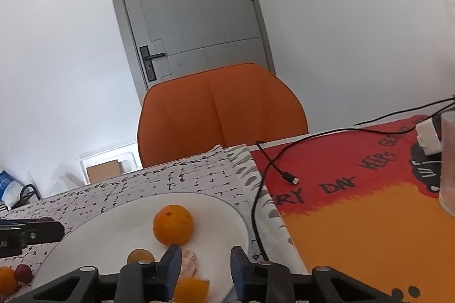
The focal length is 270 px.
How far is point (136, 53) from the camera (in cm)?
146.5
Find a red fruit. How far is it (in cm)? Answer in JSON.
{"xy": [24, 272], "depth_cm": 25.8}
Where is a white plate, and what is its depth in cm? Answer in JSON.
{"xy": [103, 242], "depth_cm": 27.9}
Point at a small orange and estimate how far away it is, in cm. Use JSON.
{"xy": [172, 221], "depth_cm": 25.1}
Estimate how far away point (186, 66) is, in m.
1.533
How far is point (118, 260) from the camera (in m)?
0.263
